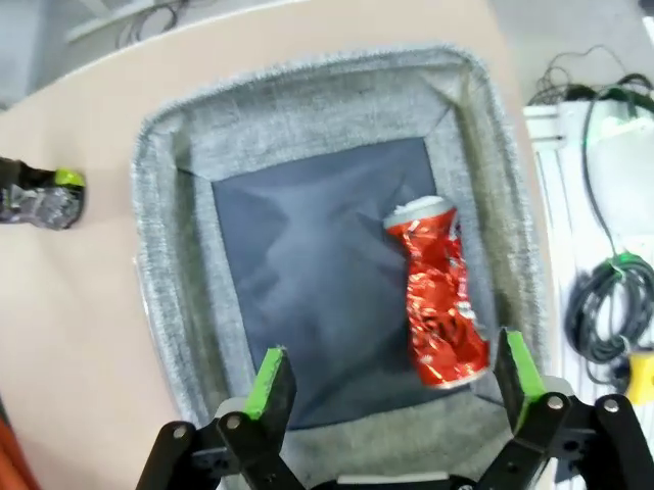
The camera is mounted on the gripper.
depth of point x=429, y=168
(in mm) 259 millimeters.
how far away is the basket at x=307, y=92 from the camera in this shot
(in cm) 23 centimeters.
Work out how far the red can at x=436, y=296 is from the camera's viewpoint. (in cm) 23 centimeters.
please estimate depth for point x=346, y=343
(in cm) 27 centimeters.
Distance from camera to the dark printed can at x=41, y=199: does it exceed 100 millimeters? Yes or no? Yes.
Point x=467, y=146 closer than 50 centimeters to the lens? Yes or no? Yes.
